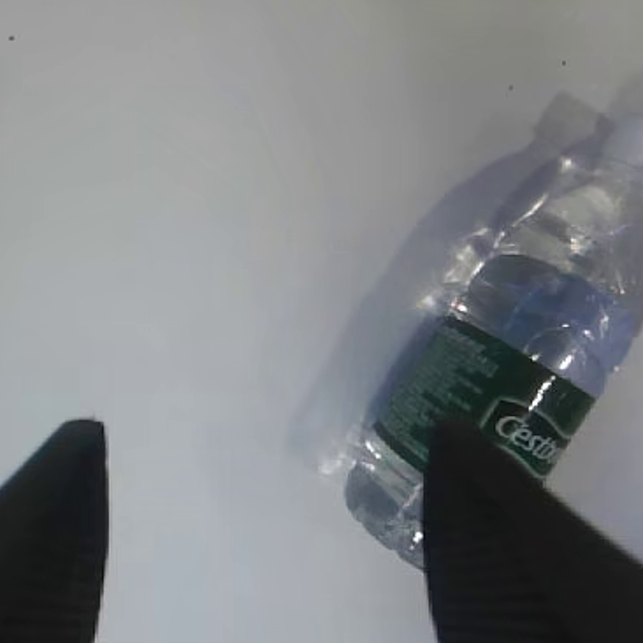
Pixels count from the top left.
From the viewpoint of this photo, the bottle at (x=538, y=308) is 29.6 centimeters away.
The bottle at (x=538, y=308) is positioned to the gripper's right.
